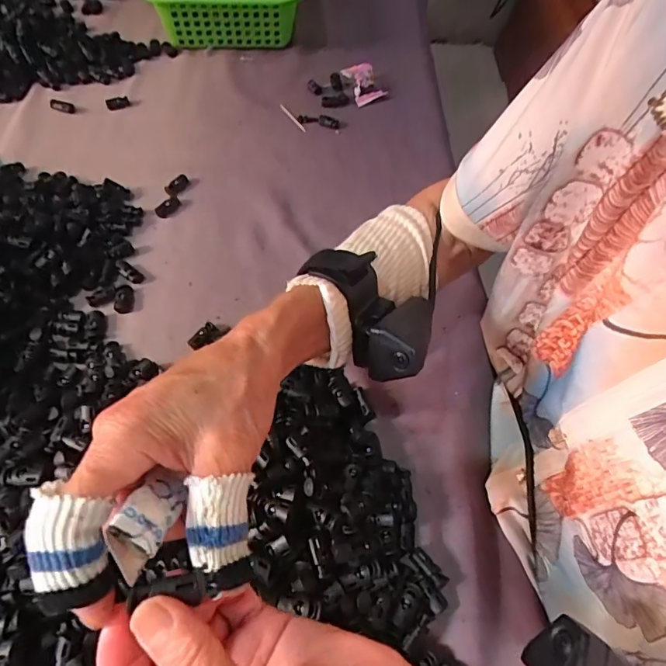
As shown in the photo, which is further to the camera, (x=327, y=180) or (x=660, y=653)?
(x=327, y=180)

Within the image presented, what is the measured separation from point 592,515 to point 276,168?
1.516 ft

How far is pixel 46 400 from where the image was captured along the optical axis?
1.206 ft

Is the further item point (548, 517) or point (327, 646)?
point (548, 517)

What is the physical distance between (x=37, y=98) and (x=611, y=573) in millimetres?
735

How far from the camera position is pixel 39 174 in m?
0.52

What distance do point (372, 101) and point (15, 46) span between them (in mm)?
453

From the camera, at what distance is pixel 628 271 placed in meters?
0.22

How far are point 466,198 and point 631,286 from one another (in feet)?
0.40

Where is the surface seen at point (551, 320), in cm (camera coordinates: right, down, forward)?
(13.5, -0.7, 29.4)

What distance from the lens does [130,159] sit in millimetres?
545

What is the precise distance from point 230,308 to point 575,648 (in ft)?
1.16

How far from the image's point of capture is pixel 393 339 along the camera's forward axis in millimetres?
266

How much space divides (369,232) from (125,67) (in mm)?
523

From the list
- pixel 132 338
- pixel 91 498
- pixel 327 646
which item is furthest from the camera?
pixel 132 338

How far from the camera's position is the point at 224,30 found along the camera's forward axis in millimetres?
657

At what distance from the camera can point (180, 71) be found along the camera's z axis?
2.153ft

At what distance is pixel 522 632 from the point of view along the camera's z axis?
0.31 m

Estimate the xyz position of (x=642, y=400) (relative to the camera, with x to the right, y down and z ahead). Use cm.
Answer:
(15.0, 3.3, 23.0)

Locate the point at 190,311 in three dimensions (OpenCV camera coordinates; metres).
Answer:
(-0.133, -0.020, 0.442)

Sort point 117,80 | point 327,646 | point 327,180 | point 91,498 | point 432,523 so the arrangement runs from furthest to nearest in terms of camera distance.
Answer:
point 117,80
point 327,180
point 432,523
point 327,646
point 91,498

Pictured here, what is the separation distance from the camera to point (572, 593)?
0.29 metres

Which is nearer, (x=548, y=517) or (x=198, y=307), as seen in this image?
(x=548, y=517)
